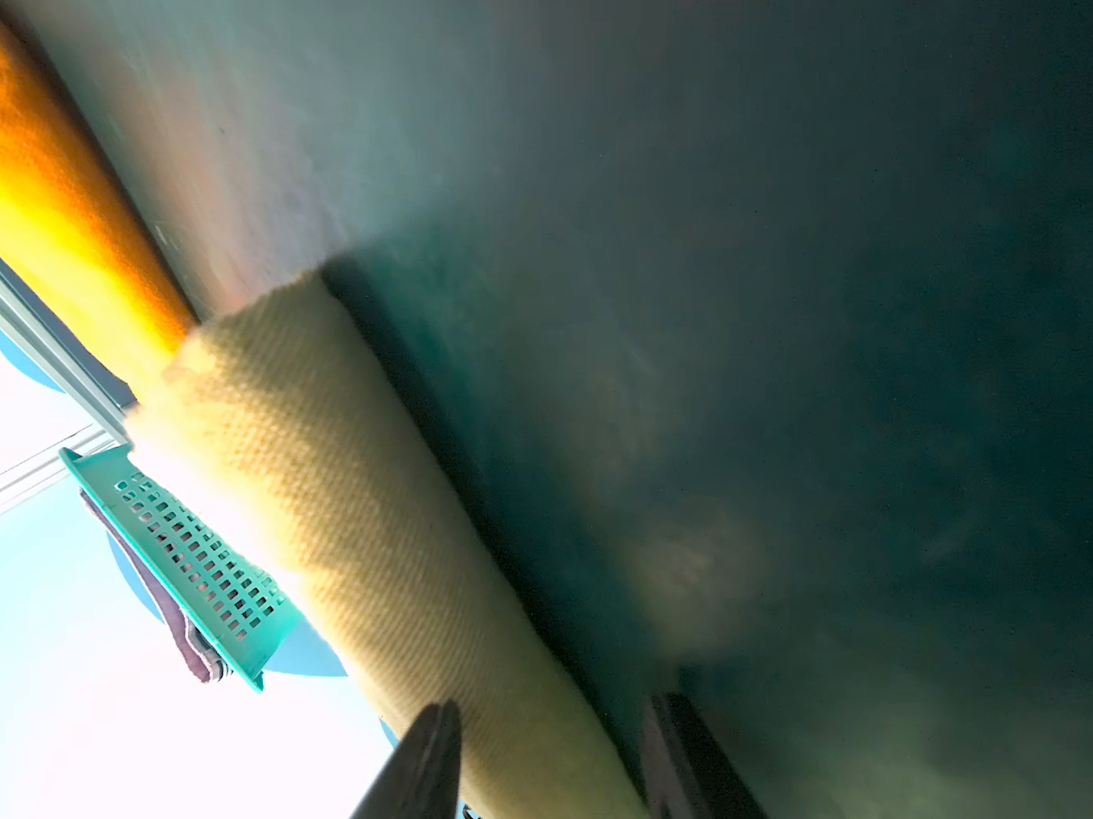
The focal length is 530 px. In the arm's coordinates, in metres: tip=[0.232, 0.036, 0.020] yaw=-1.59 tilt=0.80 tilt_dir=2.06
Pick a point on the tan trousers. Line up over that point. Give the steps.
Tan trousers: pixel (374, 525)
Spot straight below the gripper: (625, 677)
Error right in the picture ≈ -0.046 m
Error up in the picture ≈ 0.025 m
Picture right, in the arm's axes = (cos(yaw), sin(yaw)) = (cos(-1.59), sin(-1.59)) = (-0.019, -1.000)
Picture up, in the arm's axes = (-sin(yaw), cos(yaw)) = (1.000, -0.019)
Move = error right × picture right + error up × picture up = -0.046 × (-0.019, -1.000) + 0.025 × (1.000, -0.019) = (0.026, 0.046) m
New position = tip + move = (0.232, 0.036) + (0.026, 0.046) = (0.258, 0.082) m
Distance to move = √(0.026² + 0.046²) = 0.053 m
Lined up already (within 0.02 m)? 0.053 ≥ 0.02, so no
